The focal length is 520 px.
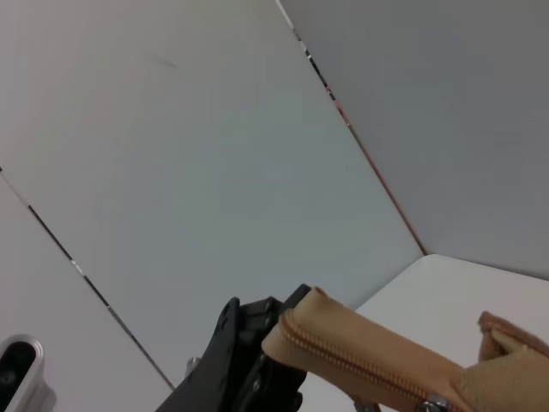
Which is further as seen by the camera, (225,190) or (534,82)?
(225,190)

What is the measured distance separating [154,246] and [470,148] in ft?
1.273

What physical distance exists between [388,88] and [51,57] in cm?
38.3

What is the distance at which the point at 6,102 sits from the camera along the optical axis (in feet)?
1.932

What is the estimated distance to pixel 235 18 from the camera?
0.651 meters

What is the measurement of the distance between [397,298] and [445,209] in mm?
140

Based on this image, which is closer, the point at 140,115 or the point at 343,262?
the point at 140,115

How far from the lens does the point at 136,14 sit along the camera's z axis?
61.7 cm

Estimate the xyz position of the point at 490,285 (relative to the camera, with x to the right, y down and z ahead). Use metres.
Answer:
(0.240, 0.089, 0.599)

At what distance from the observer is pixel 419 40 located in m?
0.493

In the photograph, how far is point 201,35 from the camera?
642 mm

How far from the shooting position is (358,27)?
0.561 meters

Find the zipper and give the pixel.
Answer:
(360, 366)

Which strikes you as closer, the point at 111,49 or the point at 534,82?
the point at 534,82

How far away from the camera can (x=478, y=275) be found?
631 mm

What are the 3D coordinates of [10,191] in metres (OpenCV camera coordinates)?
(-0.310, -0.018, 0.602)

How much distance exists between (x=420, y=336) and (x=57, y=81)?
507mm

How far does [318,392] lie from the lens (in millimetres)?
618
